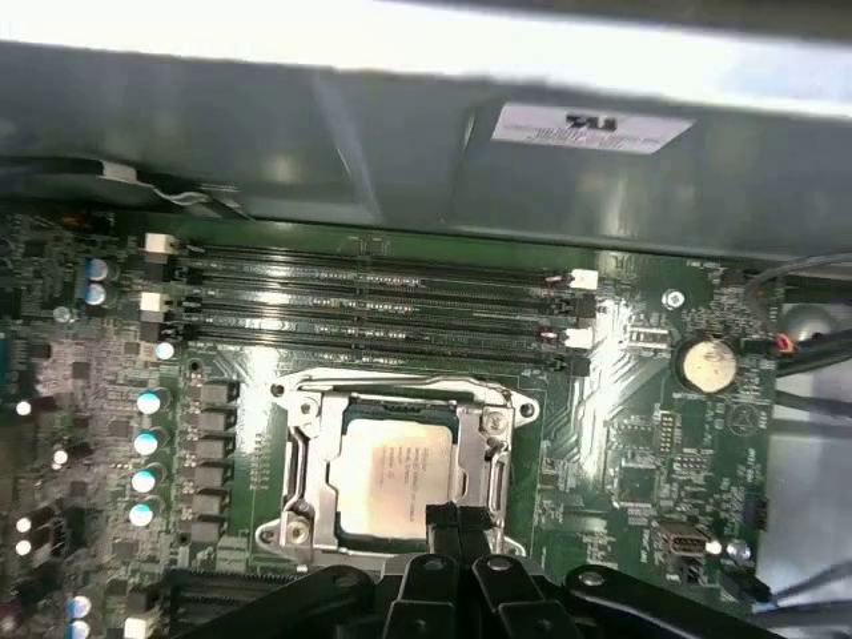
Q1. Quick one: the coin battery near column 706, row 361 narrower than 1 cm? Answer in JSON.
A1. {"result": false}

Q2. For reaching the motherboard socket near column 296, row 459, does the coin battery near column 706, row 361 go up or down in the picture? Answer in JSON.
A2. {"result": "down"}

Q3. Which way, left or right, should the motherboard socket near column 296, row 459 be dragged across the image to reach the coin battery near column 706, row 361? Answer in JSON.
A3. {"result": "right"}

